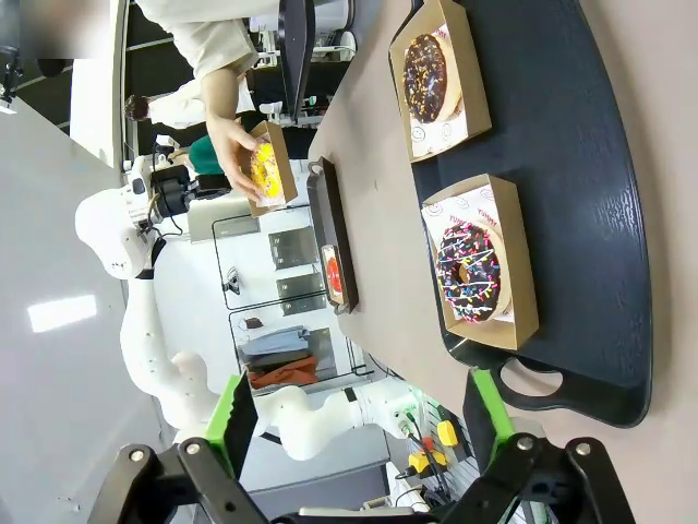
1. which of point column 450, row 286 and point column 615, row 441 does the camera see from farther away
I think point column 450, row 286.
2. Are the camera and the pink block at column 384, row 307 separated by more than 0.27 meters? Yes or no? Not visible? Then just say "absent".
absent
3. camera to point column 111, row 150 distance pls
Report lengths in metres.
That's 3.678 meters.
4. From this vantage point, how far off is the sprinkled chocolate donut at column 471, row 274? Report lengths in metres. Not visible? Then just say "absent".
It's about 0.339 meters away.
5. The black handled tray at column 611, row 218 is how far from the camera? Report lengths in metres. Not visible? Then just say "absent".
About 0.219 meters.
6. Need to know the nearer one: the dark chocolate donut at column 425, row 74 or point column 104, row 240. Not visible? Then just say "absent".
The dark chocolate donut at column 425, row 74 is closest.
